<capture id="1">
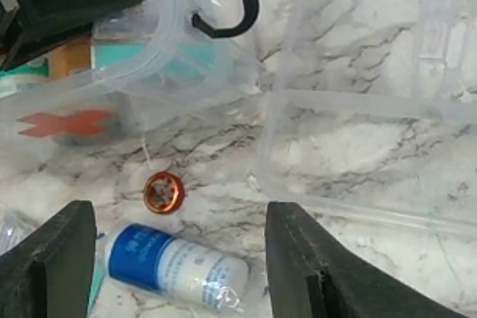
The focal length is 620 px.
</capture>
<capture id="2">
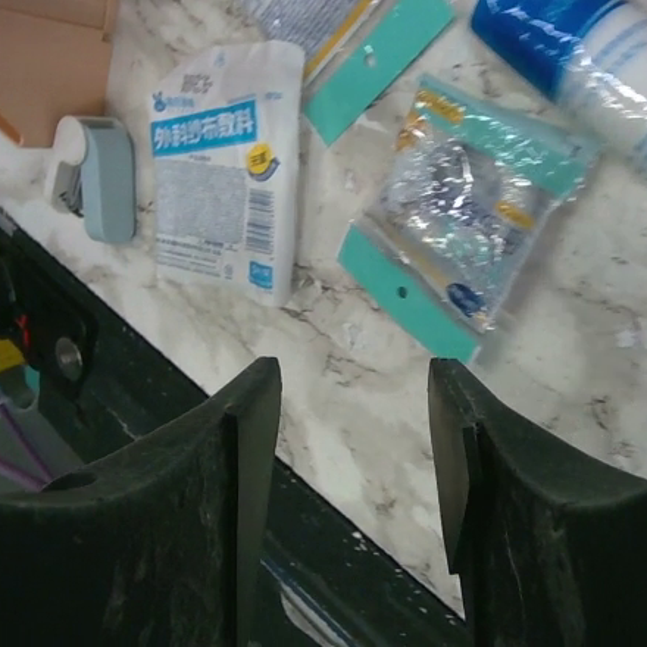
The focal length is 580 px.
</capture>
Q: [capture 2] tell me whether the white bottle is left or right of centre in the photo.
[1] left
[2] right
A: [2] right
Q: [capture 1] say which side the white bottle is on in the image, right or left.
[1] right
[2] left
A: [2] left
